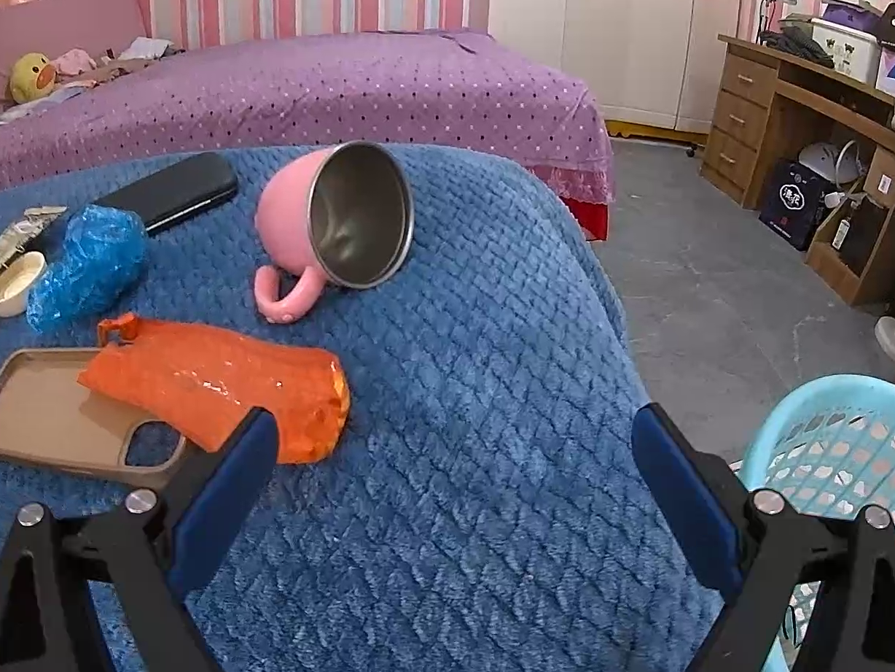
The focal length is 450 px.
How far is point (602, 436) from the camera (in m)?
0.170
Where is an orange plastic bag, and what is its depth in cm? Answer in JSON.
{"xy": [197, 377], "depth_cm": 16.8}
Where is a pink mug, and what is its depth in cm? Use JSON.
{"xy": [335, 216], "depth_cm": 27.9}
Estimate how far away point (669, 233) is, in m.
1.442
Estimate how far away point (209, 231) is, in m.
0.294
